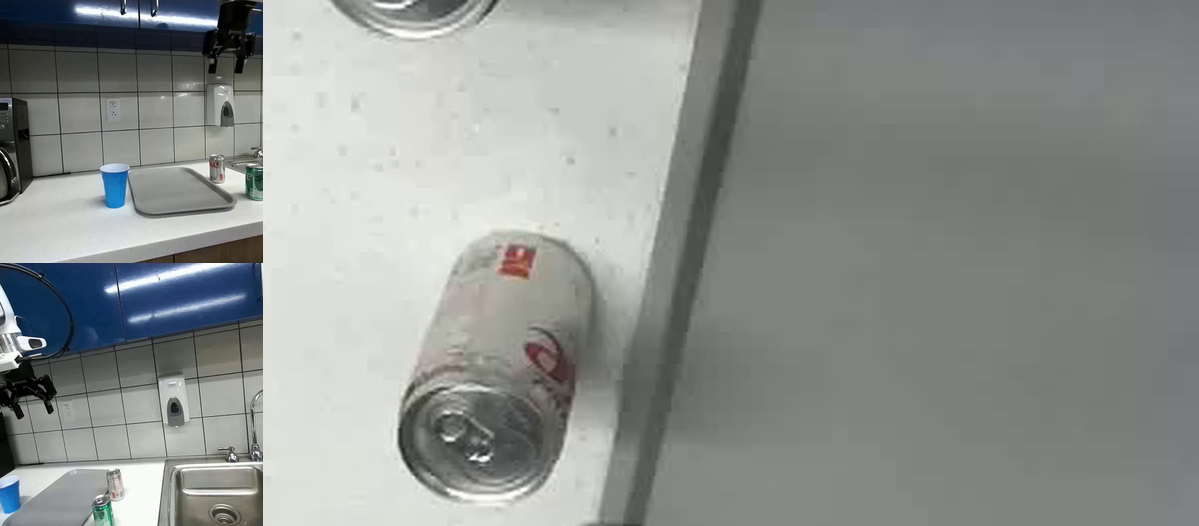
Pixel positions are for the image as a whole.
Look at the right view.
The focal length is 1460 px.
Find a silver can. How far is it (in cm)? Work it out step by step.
Position in the image: (497, 371)
Opposite edges: (423, 340), (575, 395)
Apparent span = sqrt((575 - 423)**2 + (395 - 340)**2) = 162 px
Physical span ~ 5.6 cm
Depth = focal length * physical span / apparent span = 1460 * 5.6 / 162 = 50.5 cm
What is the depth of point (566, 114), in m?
0.538
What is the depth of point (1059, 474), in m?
0.622
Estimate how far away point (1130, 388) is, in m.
0.597
